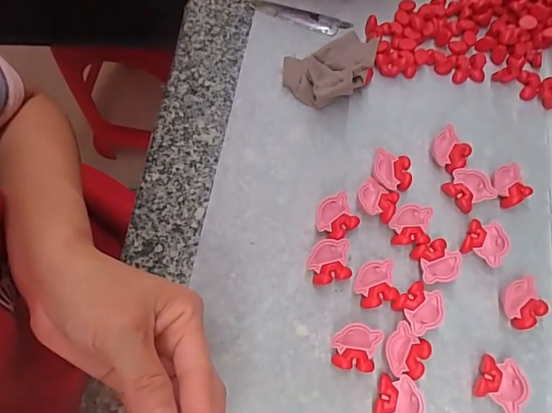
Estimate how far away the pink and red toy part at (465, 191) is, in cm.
34.0
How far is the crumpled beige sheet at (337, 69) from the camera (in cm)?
36.6
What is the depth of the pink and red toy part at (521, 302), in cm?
31.3
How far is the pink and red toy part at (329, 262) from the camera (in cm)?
31.6
